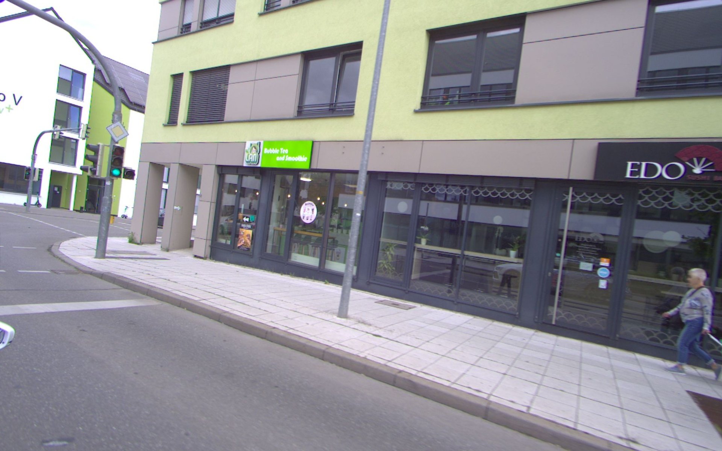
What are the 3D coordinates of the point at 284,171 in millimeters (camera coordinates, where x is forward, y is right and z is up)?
(11226, -2355, 1867)

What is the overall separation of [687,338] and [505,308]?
2927mm

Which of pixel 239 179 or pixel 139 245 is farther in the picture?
pixel 139 245

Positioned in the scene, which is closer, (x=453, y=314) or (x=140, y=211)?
(x=453, y=314)

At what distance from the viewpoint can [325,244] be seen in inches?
407

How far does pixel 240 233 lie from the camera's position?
12.1 meters

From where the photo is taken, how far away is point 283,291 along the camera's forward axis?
8221 millimetres

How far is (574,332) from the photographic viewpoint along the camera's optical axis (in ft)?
23.2

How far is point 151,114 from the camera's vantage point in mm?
14943

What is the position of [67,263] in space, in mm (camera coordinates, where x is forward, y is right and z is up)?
(8898, -7077, -648)

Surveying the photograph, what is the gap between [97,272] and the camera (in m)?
7.90

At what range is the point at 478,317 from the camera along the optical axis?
26.2ft

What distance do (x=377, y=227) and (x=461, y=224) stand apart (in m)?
4.91

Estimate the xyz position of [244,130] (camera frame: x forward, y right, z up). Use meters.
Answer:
(12.01, -3.81, 3.26)

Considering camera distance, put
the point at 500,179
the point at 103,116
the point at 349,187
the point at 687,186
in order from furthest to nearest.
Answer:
the point at 103,116
the point at 349,187
the point at 500,179
the point at 687,186

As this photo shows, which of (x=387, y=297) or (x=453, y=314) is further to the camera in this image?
(x=387, y=297)

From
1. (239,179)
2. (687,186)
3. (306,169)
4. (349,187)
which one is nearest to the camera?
(687,186)

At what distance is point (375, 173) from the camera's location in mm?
9549

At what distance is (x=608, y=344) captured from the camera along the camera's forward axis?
680 cm

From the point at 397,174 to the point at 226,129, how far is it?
21.9ft

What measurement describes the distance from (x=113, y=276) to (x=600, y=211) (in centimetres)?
1203

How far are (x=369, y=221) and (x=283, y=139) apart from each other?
12.3 feet

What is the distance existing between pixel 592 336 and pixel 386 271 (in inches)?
180
